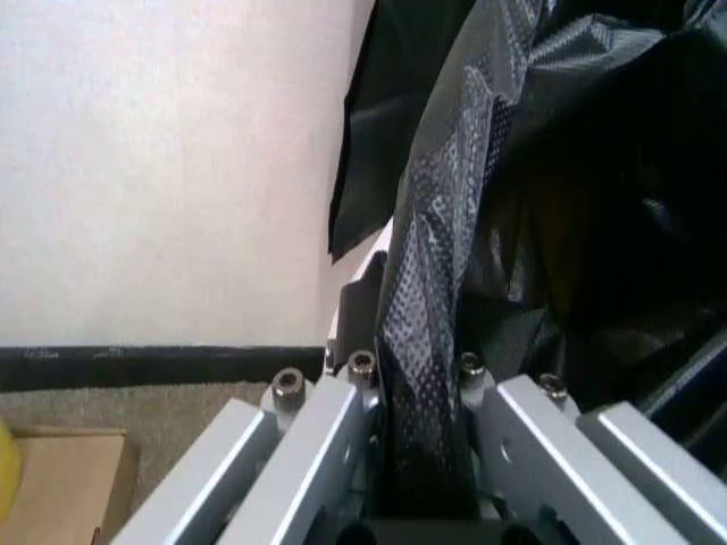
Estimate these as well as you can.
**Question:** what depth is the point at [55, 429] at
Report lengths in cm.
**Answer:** Close to 35.4 cm.

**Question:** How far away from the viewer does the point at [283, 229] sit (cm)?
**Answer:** 37.6 cm.

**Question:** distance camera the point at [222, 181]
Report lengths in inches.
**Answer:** 13.2 in.

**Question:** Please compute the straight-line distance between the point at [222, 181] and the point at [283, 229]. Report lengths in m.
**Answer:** The distance is about 0.070 m.

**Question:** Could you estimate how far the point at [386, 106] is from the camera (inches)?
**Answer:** About 10.9 in from the camera.

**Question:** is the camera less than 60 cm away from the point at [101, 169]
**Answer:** yes

